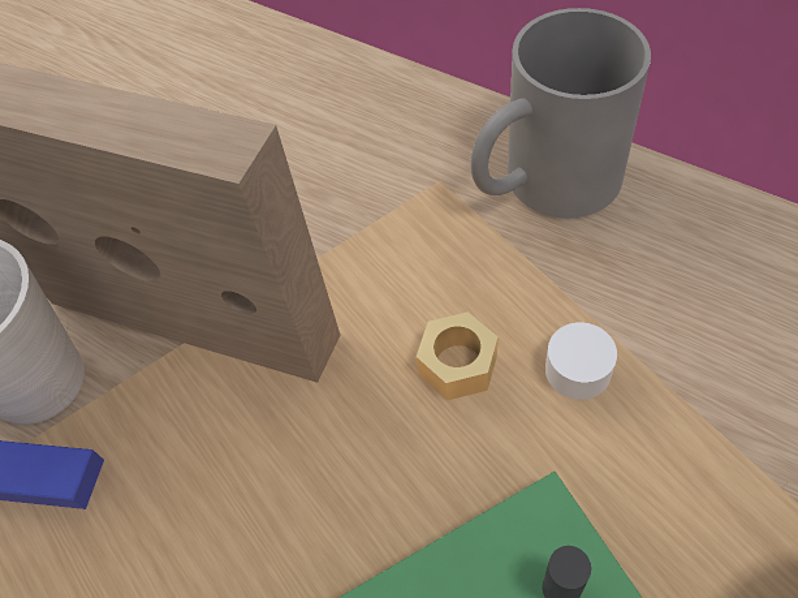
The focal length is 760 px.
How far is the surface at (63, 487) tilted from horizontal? 0°
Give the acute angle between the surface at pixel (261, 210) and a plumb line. 0°
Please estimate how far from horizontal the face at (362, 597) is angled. 0°
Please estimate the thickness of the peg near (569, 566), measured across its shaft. 0.017 m
